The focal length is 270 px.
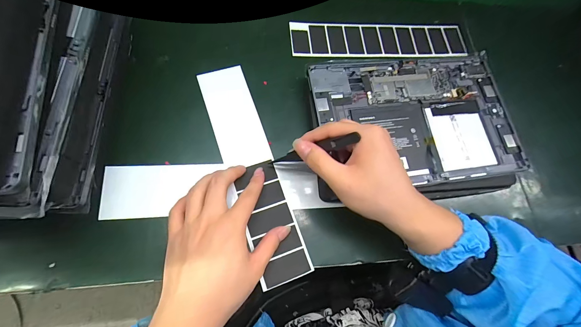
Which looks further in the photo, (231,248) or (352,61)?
(352,61)

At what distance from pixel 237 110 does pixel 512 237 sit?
0.325 metres

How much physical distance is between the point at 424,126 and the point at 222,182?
24.8cm

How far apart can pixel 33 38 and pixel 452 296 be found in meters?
0.421

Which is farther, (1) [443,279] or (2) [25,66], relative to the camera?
(1) [443,279]

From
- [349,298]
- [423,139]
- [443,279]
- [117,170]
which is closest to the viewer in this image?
[443,279]

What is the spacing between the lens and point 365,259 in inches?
11.68

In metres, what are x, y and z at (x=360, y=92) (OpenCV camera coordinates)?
(0.086, -0.089, 0.329)

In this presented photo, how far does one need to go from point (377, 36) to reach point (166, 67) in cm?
29.9

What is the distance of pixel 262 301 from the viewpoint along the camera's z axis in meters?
0.390

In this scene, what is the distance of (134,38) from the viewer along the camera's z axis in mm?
345

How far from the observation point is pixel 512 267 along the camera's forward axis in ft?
0.782

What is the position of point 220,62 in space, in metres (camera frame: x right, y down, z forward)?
(-0.091, -0.132, 0.347)

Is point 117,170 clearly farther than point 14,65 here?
Yes

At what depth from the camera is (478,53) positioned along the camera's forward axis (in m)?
0.370

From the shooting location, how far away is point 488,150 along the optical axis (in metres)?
0.326

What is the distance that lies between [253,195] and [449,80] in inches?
11.66

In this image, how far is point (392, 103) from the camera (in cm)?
33.0

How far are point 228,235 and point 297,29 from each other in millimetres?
298

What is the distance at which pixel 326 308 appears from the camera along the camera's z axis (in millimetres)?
366

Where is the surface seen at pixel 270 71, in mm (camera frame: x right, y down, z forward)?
(-27, -123, 353)

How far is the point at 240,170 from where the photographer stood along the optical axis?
0.951 feet

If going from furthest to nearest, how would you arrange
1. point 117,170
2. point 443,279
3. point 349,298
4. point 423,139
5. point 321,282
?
point 321,282
point 349,298
point 423,139
point 117,170
point 443,279
